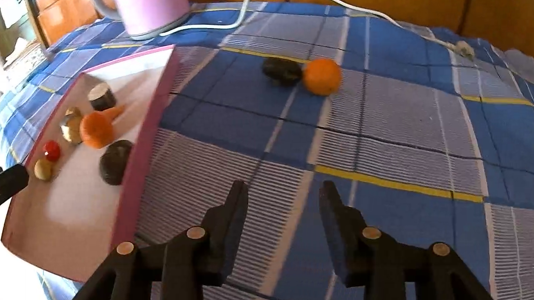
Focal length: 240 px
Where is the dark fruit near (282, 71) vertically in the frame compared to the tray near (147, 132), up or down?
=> up
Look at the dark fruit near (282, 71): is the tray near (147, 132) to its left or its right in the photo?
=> left
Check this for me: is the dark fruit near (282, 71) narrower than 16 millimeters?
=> nope
